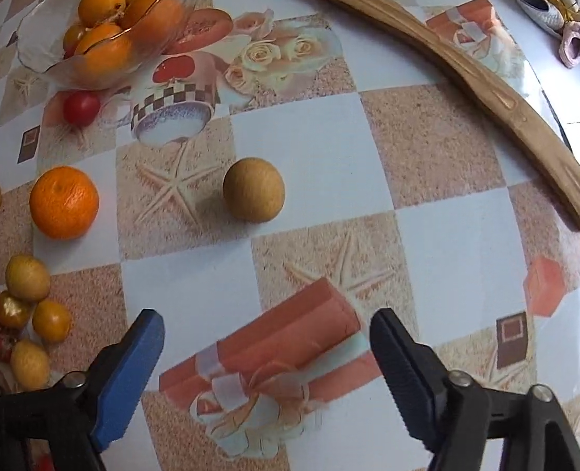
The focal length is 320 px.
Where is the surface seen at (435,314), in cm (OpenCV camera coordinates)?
(6.5, 3.5, 13.0)

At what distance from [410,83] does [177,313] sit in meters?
0.165

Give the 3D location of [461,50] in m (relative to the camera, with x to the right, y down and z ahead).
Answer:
(0.100, -0.104, 0.142)

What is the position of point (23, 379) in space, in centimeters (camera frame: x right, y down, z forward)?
(-14.0, 7.9, 11.4)

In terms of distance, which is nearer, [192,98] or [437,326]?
[437,326]

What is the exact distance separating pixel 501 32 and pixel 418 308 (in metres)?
0.192

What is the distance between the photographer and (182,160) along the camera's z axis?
0.490 feet

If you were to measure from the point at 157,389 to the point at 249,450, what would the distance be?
5.2cm

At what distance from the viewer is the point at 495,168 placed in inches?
5.48

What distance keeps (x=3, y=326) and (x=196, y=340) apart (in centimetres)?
12.4

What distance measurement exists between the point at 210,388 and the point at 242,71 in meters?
0.160

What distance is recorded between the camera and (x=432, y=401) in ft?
0.216

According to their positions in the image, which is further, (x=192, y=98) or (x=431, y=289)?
(x=192, y=98)

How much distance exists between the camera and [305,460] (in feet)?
0.399

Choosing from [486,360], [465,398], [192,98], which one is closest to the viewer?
[465,398]

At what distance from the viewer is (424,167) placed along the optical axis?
14.2 centimetres

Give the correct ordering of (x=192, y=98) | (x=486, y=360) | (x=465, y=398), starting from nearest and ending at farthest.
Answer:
(x=465, y=398) < (x=486, y=360) < (x=192, y=98)

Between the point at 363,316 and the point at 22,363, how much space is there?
174 mm

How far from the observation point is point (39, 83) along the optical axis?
169 mm

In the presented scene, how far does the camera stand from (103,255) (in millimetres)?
143

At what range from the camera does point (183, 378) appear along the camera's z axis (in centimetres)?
13.1

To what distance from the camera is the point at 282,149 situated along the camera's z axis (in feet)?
0.483

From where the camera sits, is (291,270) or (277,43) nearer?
(291,270)
